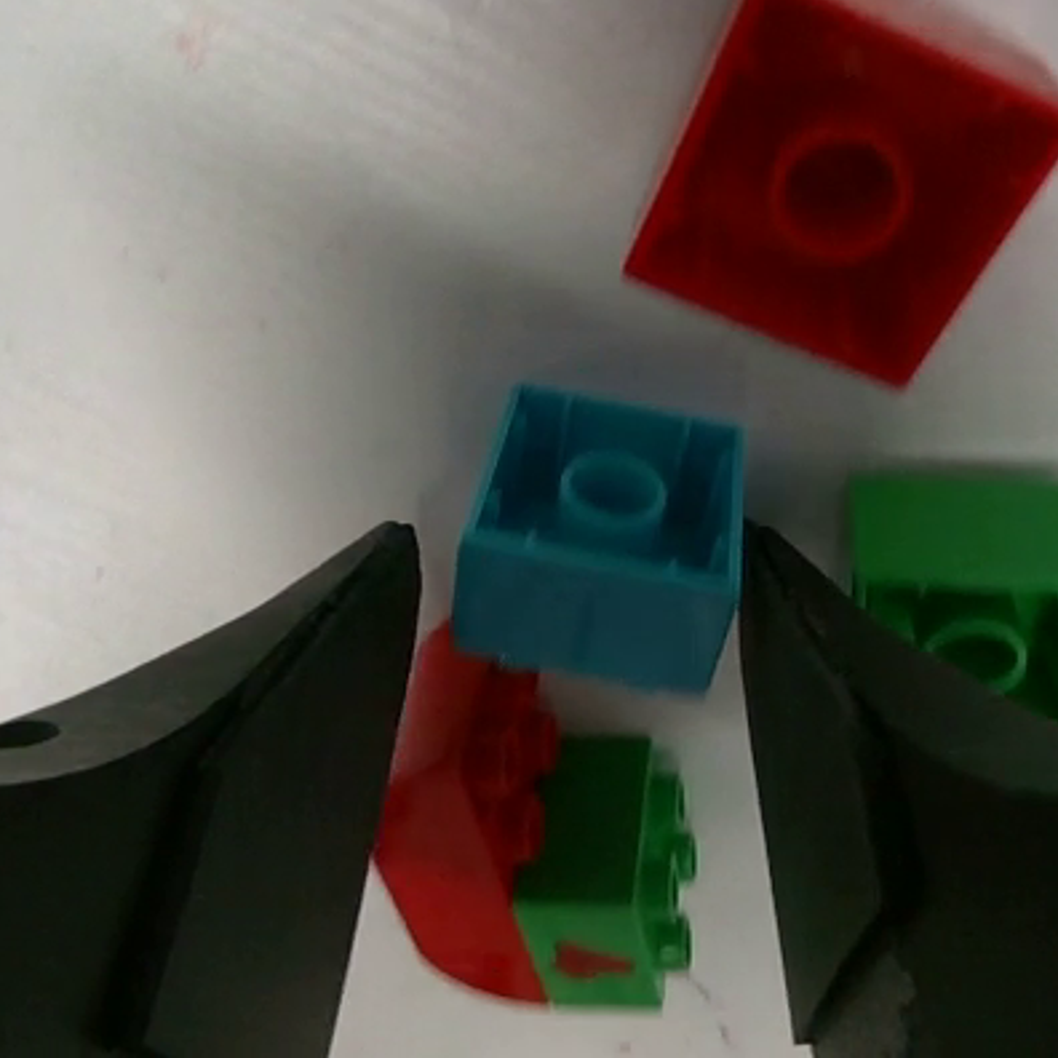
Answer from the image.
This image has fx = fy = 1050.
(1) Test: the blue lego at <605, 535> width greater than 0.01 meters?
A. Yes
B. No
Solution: A
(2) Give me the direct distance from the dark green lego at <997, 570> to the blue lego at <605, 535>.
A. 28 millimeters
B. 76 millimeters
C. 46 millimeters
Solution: C
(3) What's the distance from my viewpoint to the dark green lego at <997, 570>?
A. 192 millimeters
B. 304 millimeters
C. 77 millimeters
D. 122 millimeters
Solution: D
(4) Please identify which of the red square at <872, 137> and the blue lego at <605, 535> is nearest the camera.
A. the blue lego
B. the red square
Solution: B
